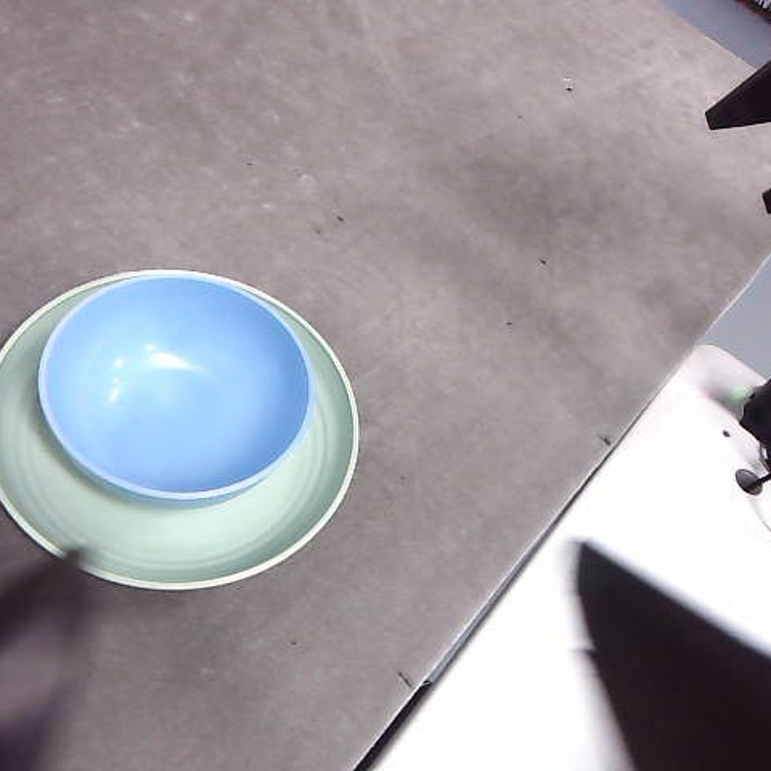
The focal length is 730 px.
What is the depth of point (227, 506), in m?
0.389
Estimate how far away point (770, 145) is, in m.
0.778
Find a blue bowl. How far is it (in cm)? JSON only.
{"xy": [175, 384], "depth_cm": 42.5}
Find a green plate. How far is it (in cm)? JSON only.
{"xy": [138, 542], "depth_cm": 36.8}
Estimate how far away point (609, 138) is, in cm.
70.5
